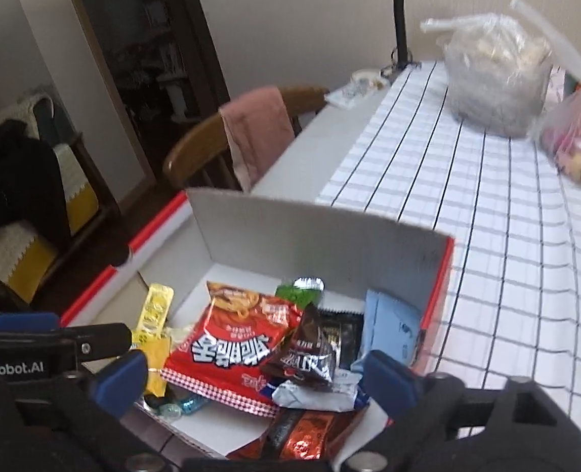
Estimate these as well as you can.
Q1. Between the pink towel at 256,130 and the dark brown pack at 309,353, which is at greater depth?
A1. The pink towel

Q2. From where this photo was taken, how far away is the large red snack bag at 235,342?
A2. 29.6 cm

Q3. Estimate depth: the light blue pack at 392,327.
A3. 31.9 cm

Q4. Please report the distance between the lens and the checked cloth at 543,252.
A4. 37.6 cm

Q5. Given the point at 48,187 and the point at 470,93, return the one closer to the camera.
A5. The point at 470,93

Q6. How far do you reckon the large red snack bag at 235,342 is from the point at 557,260?
A6. 37.2 cm

Q7. Tell me the distance between the camera and the point at 209,77.
A7. 260.7 cm

Q8. how far away is the point at 116,168 from the camera in this shot
A8. 197.5 cm

